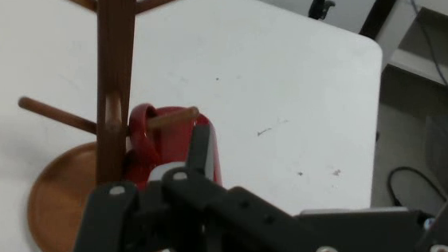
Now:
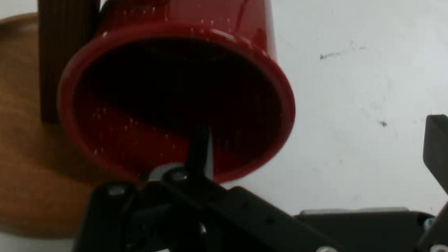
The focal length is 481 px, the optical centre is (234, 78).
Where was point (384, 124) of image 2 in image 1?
[301, 174]
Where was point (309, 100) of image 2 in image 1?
[252, 167]
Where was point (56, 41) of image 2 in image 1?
[105, 178]
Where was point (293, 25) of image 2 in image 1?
[238, 113]
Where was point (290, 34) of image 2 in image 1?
[237, 121]
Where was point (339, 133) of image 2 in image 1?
[272, 186]
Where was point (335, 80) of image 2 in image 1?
[268, 149]
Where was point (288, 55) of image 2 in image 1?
[237, 136]
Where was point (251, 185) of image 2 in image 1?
hidden
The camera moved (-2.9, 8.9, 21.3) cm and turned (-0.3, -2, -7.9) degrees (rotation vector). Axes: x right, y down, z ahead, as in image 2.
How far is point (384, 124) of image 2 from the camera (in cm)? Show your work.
In image 1: (301, 174)
Lens distortion: small
Without the rotation = (301, 174) rotated by (0.3, 2, 7.9) degrees = (304, 181)
Disparity in x = 304 - 384 = -80 px
Pixels from centre = 304 - 234 = 70 px
Depth = (focal length * move right - pixels from centre * move ahead) / disparity = (481 * (-2.9) - 70 * 21.3) / (-80) = (-1394.9 - 1491) / (-80) = -2885.9 / (-80) = 36.1 cm
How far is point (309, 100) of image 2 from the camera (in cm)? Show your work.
In image 1: (252, 167)
Lens distortion: small
Without the rotation = (252, 167) rotated by (0.3, 2, 7.9) degrees = (257, 167)
Disparity in y = 167 - 100 = 67 px
Pixels from centre = 167 - 78 = 89 px
Depth = (focal length * move down - pixels from centre * move ahead) / disparity = (481 * 8.9 - 89 * 21.3) / 67 = (4280.9 - 1895.7) / 67 = 2385.2 / 67 = 35.6 cm
